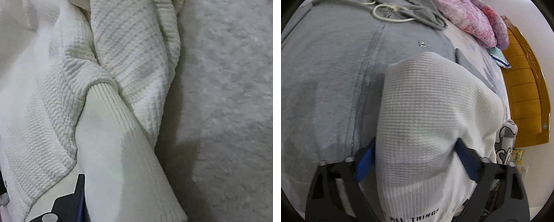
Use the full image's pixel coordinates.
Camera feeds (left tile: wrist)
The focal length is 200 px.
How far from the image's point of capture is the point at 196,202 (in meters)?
0.105

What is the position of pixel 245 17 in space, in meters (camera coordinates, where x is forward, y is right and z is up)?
(0.080, 0.054, 0.045)

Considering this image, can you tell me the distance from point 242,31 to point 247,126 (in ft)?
0.145

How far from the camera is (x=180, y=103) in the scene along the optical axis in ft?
0.370

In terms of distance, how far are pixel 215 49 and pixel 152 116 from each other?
1.88 inches

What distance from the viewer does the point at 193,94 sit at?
10.6cm

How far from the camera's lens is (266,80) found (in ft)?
0.255

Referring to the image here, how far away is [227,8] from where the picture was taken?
8.6 centimetres

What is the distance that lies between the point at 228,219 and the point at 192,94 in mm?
70

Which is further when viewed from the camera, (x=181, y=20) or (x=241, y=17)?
(x=181, y=20)

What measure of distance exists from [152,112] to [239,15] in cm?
6.7

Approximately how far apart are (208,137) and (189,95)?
0.079 ft

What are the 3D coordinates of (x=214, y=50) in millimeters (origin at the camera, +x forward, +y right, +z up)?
(95, 40, 30)

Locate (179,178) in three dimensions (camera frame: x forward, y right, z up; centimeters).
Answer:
(11.4, 2.6, -3.8)

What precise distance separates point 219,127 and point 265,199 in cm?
4.4

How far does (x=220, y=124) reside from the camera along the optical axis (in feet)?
0.314

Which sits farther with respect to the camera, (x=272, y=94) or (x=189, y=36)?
(x=189, y=36)

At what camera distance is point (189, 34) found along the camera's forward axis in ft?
0.345

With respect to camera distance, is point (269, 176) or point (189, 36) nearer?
point (269, 176)

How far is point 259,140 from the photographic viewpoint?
8.2cm

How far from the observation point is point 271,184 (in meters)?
0.078
